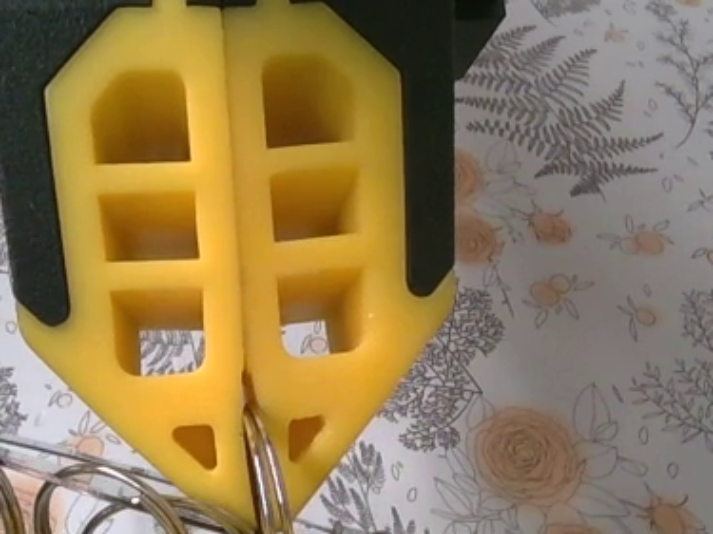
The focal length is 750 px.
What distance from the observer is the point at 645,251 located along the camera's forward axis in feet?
1.162

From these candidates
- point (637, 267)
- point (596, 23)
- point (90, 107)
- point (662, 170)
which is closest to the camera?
point (90, 107)

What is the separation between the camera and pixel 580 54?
1.452 ft

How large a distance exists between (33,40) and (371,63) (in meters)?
0.037

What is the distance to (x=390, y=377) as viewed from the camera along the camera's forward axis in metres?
0.092

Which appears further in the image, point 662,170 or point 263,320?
point 662,170

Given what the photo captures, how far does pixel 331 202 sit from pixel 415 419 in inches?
8.34

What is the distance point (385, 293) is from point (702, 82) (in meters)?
0.405

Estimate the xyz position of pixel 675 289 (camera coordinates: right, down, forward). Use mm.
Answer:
(139, 10, 341)

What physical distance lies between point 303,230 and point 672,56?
41.2cm

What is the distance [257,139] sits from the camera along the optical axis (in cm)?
8.4

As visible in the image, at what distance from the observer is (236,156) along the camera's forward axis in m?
0.084

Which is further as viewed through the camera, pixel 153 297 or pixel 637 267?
pixel 637 267

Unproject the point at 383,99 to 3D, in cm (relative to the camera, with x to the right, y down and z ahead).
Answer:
(0.3, -1.9, 8.6)

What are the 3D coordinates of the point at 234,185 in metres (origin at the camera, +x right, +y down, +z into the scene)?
(-0.014, -0.009, 0.084)

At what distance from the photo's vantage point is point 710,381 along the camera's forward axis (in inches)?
12.35

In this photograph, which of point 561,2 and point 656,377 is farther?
point 561,2

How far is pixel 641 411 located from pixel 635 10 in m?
0.277

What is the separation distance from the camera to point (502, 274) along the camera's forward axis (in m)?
0.339

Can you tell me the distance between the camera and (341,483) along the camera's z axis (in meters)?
0.272

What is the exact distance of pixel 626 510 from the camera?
276mm

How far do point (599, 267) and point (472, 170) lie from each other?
0.078m

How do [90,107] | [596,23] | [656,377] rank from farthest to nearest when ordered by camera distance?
[596,23]
[656,377]
[90,107]
